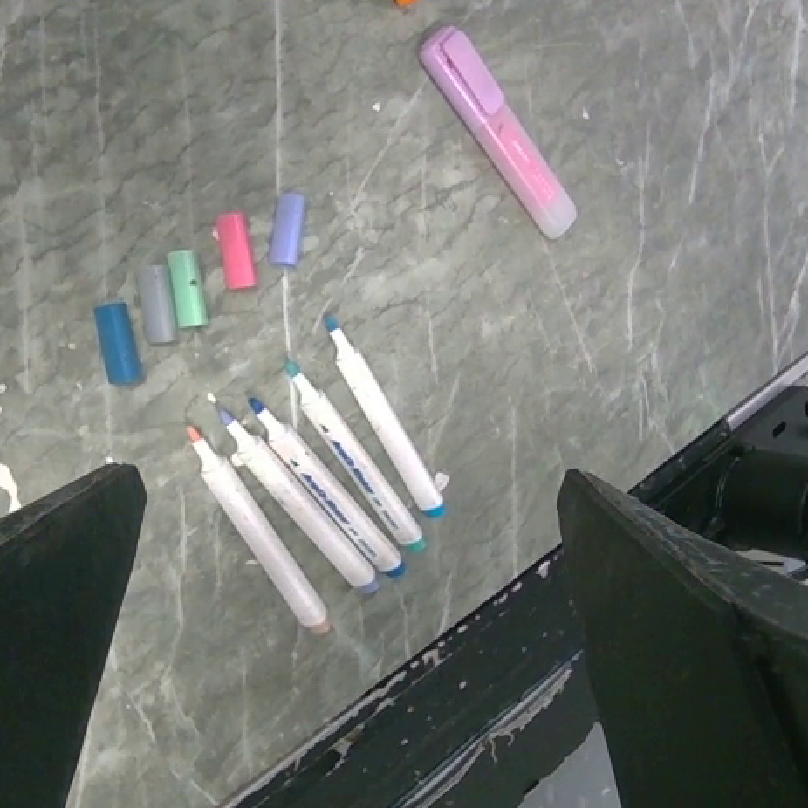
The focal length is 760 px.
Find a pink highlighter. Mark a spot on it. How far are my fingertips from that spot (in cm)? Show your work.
Where the fingertips would meet: at (349, 482), depth ≈ 14.9 cm
Pink highlighter: at (456, 67), depth ≈ 34.8 cm
Forward = object depth - fingertip depth = 34.8 - 14.9 = 19.9 cm
Right of the fingertips ≈ 4.1 cm
Down from the fingertips ≈ -16.9 cm
Distance = √(forward² + right² + down²) = √(19.9² + 4.1² + (-16.9)²) = 26.4 cm
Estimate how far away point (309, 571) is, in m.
0.34
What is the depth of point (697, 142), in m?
0.46
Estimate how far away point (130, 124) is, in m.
0.29
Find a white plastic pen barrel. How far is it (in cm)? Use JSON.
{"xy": [390, 510], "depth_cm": 35.3}
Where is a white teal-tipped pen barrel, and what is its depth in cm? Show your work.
Location: (353, 367)
Edge pixels: (324, 316), (438, 516)
Span in the image = √((438 - 324)² + (516 - 316)²) = 230 px
True span ≈ 11.2 cm
Depth = focal length · true span / span in the image = 760 · 11.2 / 230 = 37.0 cm
